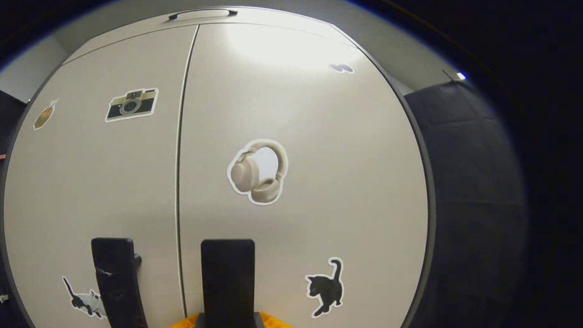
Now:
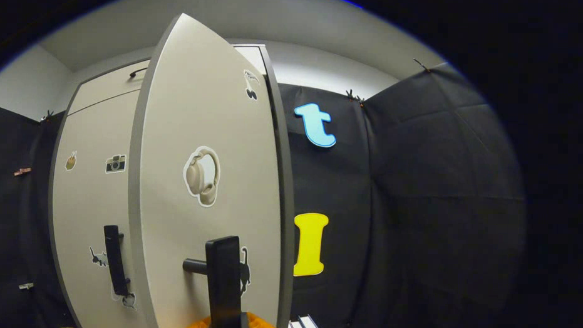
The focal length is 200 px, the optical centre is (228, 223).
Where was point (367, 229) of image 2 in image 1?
hidden
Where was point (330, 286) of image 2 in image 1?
hidden
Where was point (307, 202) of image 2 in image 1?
hidden
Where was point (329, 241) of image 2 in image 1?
hidden
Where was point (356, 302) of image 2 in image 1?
hidden
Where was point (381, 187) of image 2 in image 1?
hidden
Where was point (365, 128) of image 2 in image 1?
hidden
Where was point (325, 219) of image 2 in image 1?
hidden
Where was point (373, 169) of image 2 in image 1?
hidden
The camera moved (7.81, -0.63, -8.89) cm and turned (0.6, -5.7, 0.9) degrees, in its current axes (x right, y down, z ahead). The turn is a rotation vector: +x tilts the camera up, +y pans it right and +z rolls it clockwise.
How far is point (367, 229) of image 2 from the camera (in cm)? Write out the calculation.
In image 1: hidden, so can't triangulate
Depth ≈ 74.8 cm
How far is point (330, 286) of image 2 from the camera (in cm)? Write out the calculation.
In image 1: hidden, so can't triangulate
Depth ≈ 77.2 cm
